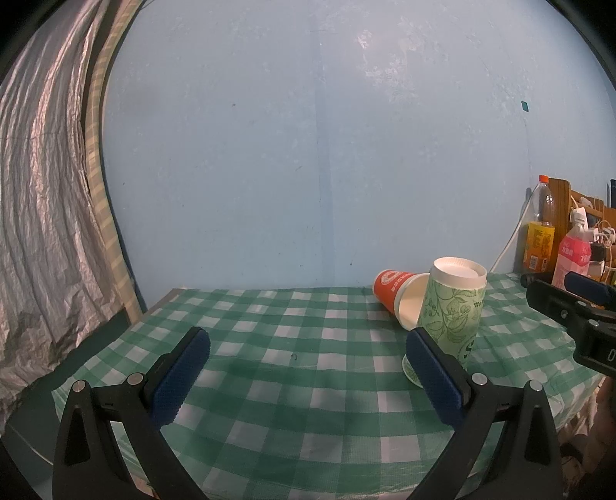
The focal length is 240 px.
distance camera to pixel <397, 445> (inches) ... 6
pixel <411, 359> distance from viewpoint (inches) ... 4
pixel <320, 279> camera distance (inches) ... 19
